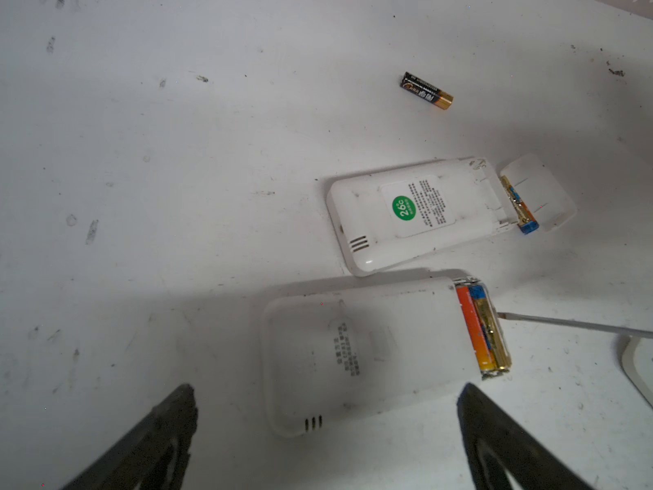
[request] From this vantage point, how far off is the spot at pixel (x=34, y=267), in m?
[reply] Approximately 0.122 m.
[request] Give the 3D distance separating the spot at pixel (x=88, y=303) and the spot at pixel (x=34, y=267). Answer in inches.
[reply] Just about 1.1 in.
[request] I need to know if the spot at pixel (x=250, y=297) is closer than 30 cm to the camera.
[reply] yes
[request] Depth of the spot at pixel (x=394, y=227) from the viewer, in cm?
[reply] It's 15.5 cm away.
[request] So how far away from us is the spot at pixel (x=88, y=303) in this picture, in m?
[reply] Roughly 0.123 m.
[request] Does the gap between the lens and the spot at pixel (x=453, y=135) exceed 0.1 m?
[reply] yes
